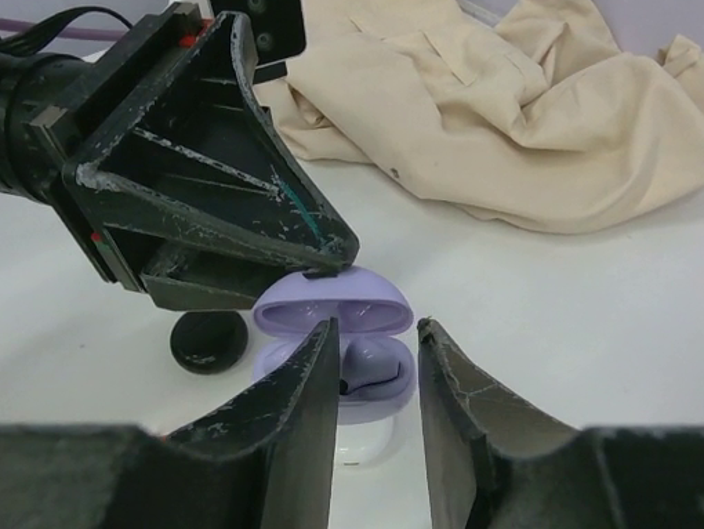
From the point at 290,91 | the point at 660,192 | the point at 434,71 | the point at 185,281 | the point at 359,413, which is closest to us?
the point at 359,413

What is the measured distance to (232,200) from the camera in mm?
167

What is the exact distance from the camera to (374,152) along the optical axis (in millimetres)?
432

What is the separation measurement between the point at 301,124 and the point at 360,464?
11.40 inches

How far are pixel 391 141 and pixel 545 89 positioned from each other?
0.468 feet

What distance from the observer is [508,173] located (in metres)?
0.412

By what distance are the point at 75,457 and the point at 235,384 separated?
1.053 ft

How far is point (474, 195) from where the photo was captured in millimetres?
402

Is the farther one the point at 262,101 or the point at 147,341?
the point at 262,101

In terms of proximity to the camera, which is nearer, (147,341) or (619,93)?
(147,341)

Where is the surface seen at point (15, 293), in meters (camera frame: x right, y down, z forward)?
(-0.239, 0.021, 0.396)

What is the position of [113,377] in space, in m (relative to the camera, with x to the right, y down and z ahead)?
(-0.151, 0.072, 0.350)

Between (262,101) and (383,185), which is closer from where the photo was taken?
(383,185)

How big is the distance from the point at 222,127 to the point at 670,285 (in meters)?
0.342

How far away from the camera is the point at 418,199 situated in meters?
0.441

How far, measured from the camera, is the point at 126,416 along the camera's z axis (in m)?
0.334

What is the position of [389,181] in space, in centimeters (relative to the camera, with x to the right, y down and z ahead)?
(3.3, -7.0, 45.5)

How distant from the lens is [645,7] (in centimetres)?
46.2

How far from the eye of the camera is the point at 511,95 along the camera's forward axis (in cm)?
42.7

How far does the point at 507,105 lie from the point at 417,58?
12.7 centimetres

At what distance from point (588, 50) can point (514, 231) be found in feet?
0.622

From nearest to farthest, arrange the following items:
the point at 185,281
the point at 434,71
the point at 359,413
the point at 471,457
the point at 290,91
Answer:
the point at 471,457 → the point at 359,413 → the point at 185,281 → the point at 290,91 → the point at 434,71

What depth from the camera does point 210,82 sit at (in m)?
0.193
